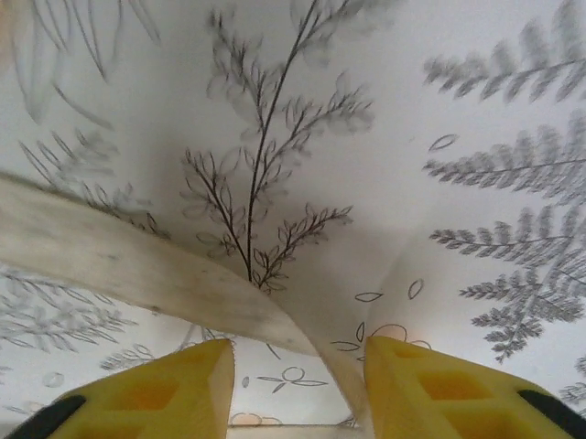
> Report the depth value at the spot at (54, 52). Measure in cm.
6 centimetres
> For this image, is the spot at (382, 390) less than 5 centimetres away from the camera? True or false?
false
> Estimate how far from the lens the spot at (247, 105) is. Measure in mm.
69 millimetres
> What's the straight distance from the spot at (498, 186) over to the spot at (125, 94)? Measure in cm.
8 centimetres
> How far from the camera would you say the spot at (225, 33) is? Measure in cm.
6 centimetres
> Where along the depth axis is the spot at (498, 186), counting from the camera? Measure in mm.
78 millimetres
